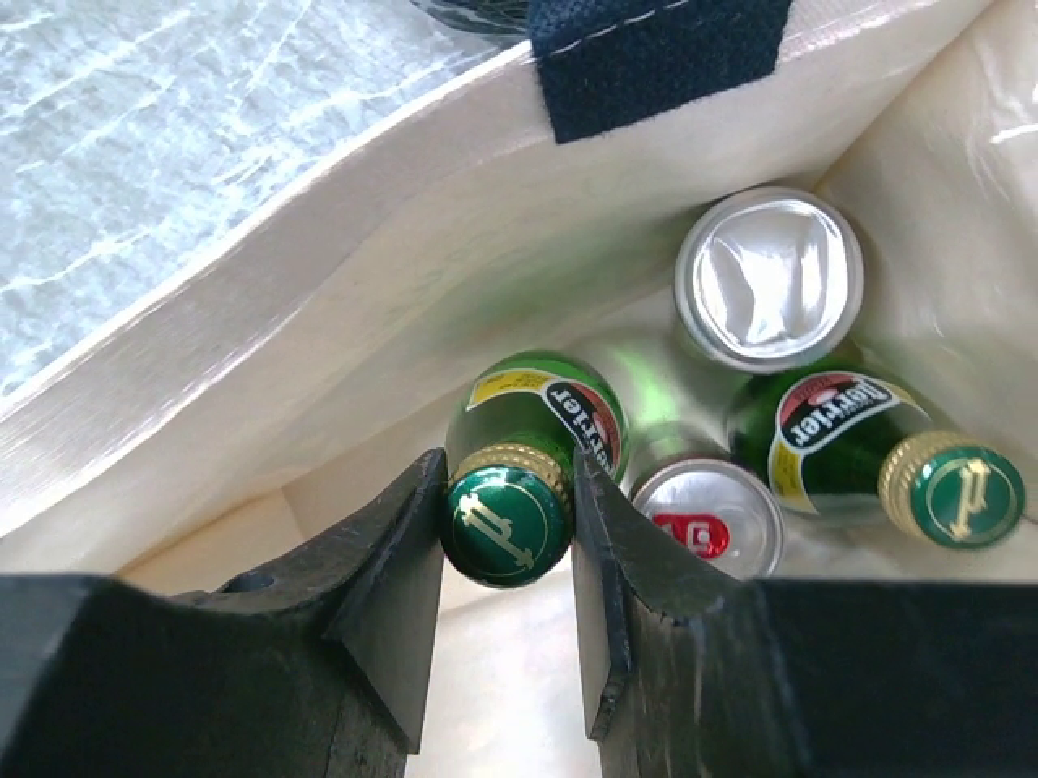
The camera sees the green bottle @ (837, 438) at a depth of 19.7 cm.
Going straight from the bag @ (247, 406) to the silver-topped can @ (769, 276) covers 14.7 cm.
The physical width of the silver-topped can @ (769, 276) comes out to 5.3 cm.
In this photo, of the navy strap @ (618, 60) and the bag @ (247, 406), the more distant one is the bag.
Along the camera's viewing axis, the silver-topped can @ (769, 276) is 18.8 cm out.
